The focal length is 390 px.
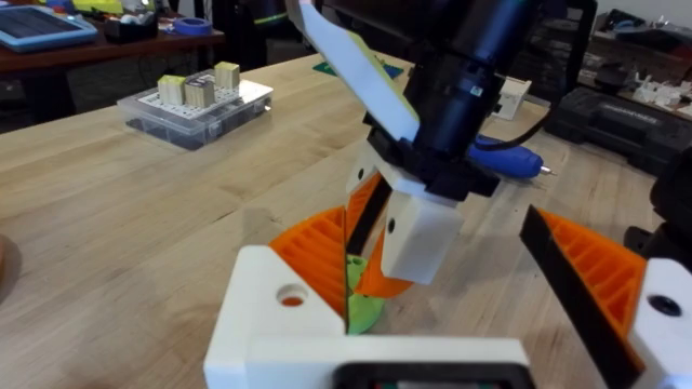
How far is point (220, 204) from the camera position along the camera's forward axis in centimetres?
44.5

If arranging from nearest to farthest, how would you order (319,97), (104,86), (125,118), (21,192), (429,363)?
(429,363), (21,192), (125,118), (319,97), (104,86)

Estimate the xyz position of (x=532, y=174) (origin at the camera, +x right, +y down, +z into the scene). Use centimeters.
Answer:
(27.5, -3.5, 57.1)

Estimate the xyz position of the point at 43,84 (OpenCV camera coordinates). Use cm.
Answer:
(-91.8, -34.9, 120.7)

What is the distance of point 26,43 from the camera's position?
98.4 cm

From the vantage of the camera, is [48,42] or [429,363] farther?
[48,42]

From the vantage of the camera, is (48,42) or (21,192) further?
(48,42)

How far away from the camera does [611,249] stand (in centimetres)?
13.5

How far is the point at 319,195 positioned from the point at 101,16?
1222mm

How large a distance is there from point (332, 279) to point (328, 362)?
0.135 feet

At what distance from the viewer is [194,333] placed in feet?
1.019

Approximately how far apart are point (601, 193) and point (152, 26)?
130.6 cm

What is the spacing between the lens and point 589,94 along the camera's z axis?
0.801 metres

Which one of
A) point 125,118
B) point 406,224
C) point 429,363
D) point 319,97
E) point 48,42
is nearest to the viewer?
point 429,363

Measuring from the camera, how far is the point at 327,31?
207 mm

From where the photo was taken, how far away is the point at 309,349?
8.8 cm

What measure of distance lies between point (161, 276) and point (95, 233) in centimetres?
9.1

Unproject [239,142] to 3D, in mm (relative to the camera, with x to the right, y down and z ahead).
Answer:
(-149, -81, 568)

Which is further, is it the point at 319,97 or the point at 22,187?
the point at 319,97

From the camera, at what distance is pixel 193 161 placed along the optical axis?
509 millimetres

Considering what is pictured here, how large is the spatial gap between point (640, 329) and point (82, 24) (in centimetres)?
142.2

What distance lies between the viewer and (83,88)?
7.433ft

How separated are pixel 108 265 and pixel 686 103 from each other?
130.9 cm
